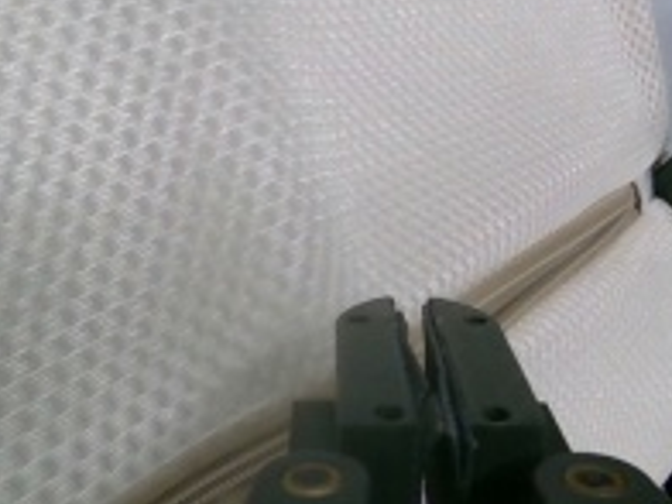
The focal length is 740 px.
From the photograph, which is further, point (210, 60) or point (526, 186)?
point (526, 186)

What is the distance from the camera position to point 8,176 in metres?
0.12

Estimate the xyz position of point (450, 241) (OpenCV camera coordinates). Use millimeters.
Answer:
(30, -2, 193)

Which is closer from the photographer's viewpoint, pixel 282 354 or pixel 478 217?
pixel 282 354

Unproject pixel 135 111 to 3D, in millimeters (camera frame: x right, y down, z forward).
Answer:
(-34, -24, 128)

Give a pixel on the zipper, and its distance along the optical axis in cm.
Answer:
[591,228], 24.4 cm

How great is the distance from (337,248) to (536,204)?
0.300 feet

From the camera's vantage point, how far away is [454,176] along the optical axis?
201 millimetres

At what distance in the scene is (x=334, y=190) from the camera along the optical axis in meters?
0.17

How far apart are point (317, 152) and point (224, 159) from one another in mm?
36

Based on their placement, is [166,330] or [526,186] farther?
[526,186]

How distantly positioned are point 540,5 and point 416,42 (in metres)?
0.07

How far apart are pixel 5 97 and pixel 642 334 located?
0.20m

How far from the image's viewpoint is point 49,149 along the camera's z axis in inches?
4.75

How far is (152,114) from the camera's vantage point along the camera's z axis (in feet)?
0.41

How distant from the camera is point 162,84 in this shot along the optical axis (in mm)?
135

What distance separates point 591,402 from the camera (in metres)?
0.21

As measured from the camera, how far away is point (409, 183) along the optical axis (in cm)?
18.8
